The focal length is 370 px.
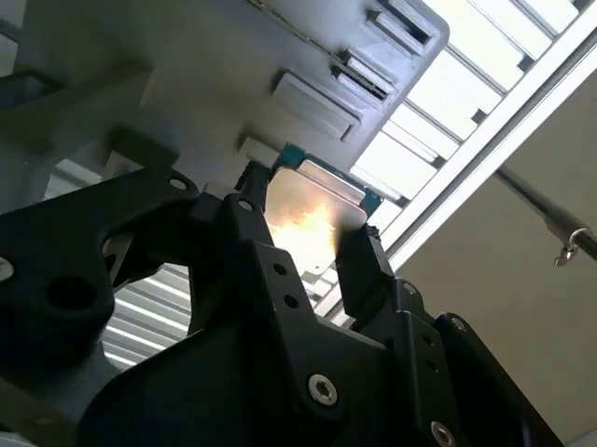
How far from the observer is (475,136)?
0.260 metres

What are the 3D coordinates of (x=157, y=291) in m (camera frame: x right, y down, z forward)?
(-0.127, 0.062, 0.333)

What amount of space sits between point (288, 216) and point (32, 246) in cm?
9.1

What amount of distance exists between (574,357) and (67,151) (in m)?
2.125

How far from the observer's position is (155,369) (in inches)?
2.40

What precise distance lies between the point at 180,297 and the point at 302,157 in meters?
0.248

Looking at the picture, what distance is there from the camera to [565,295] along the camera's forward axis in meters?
1.440

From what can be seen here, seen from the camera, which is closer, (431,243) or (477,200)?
(477,200)

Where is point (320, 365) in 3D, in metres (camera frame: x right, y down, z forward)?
(0.004, 0.026, 0.067)

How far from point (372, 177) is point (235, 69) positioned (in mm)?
123

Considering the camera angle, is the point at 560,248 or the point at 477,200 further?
the point at 560,248

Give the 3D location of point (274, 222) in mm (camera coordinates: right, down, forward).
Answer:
(-9, 0, 145)

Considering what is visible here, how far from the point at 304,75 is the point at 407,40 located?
6.4 centimetres

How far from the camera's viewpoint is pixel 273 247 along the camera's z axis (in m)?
0.093

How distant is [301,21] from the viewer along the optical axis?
215mm

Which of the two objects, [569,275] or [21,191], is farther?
[569,275]

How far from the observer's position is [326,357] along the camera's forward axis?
0.070 m

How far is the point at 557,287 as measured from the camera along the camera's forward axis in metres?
1.415

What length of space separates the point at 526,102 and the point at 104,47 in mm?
275

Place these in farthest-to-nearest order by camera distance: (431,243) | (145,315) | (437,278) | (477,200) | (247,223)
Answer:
1. (437,278)
2. (431,243)
3. (477,200)
4. (145,315)
5. (247,223)

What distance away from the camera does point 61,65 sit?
8.92 inches

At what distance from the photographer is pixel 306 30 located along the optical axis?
0.218m

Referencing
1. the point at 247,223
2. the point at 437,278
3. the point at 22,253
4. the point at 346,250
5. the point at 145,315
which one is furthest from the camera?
the point at 437,278
